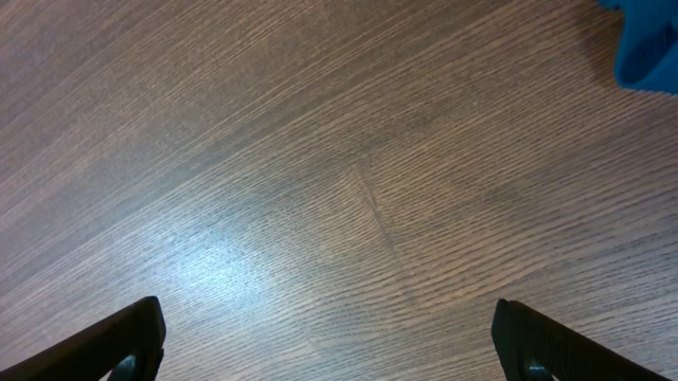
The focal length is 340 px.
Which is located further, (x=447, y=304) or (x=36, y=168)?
(x=36, y=168)

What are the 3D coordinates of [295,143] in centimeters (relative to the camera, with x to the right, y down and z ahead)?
(-2.7, -3.0, 22.6)

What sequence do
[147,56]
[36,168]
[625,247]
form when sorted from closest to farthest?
[625,247]
[147,56]
[36,168]

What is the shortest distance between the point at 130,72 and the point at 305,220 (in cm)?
18.4

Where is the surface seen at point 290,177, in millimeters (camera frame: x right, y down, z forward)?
(-30, -8, 227)

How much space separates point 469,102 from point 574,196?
2.94 inches

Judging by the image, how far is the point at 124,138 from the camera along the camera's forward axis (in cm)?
26.8

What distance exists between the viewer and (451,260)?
0.198m

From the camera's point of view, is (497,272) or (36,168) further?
(36,168)

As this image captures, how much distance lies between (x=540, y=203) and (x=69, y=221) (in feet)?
1.149

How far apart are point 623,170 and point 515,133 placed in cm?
5.5

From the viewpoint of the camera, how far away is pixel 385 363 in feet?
0.688

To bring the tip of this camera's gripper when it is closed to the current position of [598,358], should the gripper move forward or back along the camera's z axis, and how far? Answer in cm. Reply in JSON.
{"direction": "back", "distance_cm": 3.3}

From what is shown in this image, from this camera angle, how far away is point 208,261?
0.808 ft

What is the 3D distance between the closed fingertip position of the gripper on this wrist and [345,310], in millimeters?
129

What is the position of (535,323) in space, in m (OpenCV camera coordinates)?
(0.045, 0.030, 0.077)

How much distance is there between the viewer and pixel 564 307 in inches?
7.16

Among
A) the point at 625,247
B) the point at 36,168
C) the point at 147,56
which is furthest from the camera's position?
the point at 36,168

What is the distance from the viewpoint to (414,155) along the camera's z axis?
0.204 m

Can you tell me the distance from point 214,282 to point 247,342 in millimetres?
48

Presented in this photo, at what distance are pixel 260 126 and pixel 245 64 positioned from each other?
4.5 cm

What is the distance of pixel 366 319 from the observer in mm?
213

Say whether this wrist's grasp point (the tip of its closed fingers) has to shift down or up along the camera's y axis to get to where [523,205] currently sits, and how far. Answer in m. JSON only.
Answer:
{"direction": "up", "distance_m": 0.026}

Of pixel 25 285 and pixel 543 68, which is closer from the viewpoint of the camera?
pixel 543 68

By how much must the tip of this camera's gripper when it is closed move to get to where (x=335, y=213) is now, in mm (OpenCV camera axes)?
(0, -20, 124)

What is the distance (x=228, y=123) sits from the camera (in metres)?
0.240

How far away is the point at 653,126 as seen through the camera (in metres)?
0.170
